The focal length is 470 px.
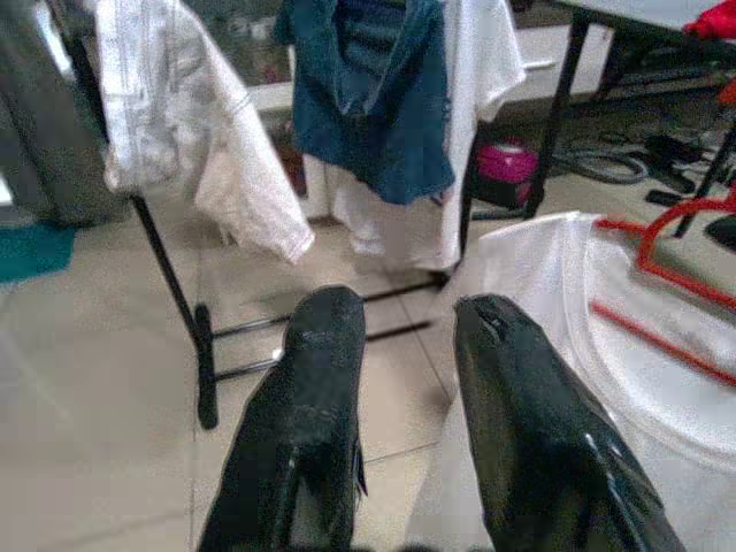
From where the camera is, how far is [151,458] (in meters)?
0.910

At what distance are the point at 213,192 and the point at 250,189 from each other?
13.7cm

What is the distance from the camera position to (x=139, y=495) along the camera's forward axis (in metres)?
0.858

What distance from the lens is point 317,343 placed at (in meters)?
0.074

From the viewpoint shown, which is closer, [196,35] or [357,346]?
[357,346]

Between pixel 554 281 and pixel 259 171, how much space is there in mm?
484

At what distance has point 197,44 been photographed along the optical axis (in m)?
0.629

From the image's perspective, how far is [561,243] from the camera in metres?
0.344

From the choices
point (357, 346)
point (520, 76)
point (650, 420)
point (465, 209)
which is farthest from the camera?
point (465, 209)

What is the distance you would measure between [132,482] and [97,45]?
749mm

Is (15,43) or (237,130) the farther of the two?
(15,43)

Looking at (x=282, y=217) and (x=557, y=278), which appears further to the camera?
(x=282, y=217)

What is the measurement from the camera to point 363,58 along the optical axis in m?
0.814

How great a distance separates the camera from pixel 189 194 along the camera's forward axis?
32.83 inches

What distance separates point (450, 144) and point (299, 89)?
29.9cm

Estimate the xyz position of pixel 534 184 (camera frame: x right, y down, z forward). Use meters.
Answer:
(0.407, -0.234, 1.173)

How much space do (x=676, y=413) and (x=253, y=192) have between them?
0.593 metres

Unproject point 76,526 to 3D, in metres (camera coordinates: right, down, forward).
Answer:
(-0.522, 0.438, 0.821)

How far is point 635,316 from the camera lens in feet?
1.051

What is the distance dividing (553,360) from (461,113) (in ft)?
2.695

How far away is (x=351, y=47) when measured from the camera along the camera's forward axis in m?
0.814

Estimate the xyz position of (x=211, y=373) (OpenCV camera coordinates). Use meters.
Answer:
(-0.362, 0.215, 1.046)

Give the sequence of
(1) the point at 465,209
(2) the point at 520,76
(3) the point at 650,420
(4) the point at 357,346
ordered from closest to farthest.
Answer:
1. (4) the point at 357,346
2. (3) the point at 650,420
3. (2) the point at 520,76
4. (1) the point at 465,209
